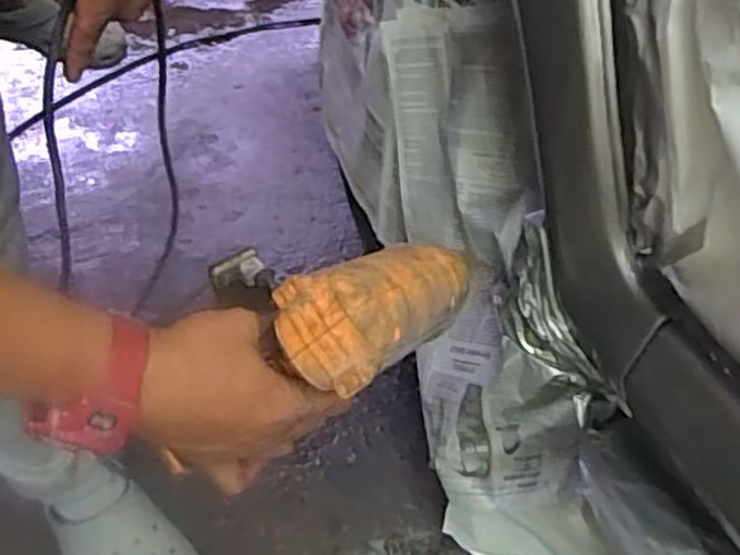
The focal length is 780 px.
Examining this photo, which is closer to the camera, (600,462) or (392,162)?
(600,462)

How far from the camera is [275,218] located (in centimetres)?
134.0

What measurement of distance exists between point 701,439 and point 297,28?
1573 millimetres

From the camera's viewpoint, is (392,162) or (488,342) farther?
(392,162)

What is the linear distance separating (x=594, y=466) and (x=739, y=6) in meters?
0.410

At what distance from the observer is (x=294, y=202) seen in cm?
138.1

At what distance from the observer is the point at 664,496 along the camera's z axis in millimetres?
647

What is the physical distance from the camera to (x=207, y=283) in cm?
122.3

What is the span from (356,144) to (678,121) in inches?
25.53

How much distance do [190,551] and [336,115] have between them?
0.649 metres

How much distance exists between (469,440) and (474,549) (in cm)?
12.2

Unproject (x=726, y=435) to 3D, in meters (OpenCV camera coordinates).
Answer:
(0.249, 0.111, 0.540)

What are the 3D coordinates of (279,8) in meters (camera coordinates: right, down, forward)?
(-0.231, -0.688, 2.028)

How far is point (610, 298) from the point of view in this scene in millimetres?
643

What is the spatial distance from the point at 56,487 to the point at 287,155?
2.764ft

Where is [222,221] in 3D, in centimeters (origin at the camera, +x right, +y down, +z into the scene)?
(-25.0, -9.5, 133.2)

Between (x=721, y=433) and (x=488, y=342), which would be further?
(x=488, y=342)

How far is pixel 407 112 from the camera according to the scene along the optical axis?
2.930 ft

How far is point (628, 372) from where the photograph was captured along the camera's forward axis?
61.3 cm

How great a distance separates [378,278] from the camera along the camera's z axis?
44.7 centimetres

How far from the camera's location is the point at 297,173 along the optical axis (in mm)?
1446

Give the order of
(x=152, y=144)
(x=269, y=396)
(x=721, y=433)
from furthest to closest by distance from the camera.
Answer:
(x=152, y=144) > (x=721, y=433) > (x=269, y=396)

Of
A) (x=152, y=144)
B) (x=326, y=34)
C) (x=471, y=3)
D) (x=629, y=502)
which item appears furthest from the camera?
(x=152, y=144)
